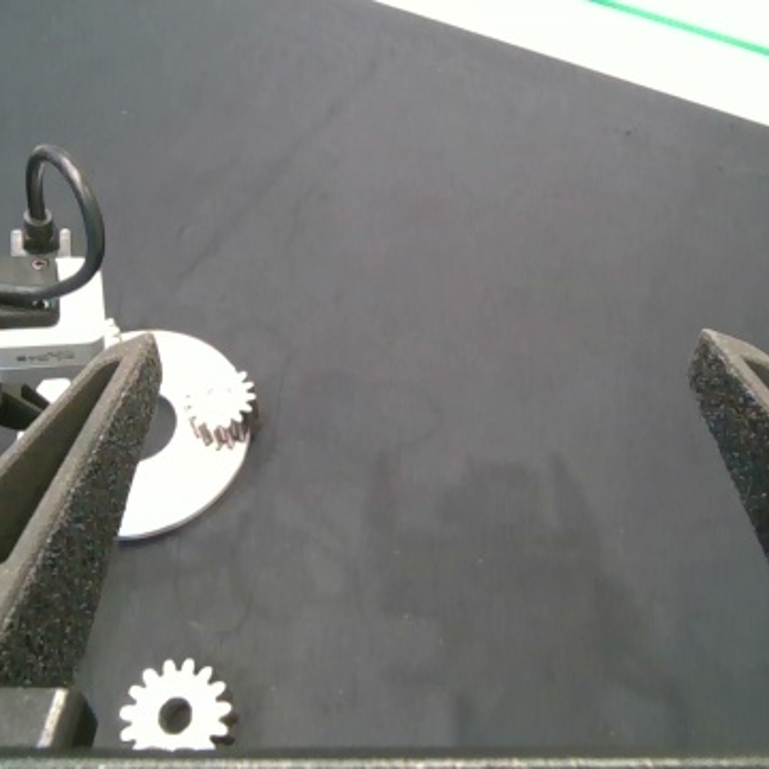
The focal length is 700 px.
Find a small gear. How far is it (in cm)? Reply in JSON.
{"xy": [178, 714], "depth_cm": 34.8}
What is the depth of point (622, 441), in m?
0.438
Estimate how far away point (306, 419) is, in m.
0.439
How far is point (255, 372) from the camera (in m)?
0.457
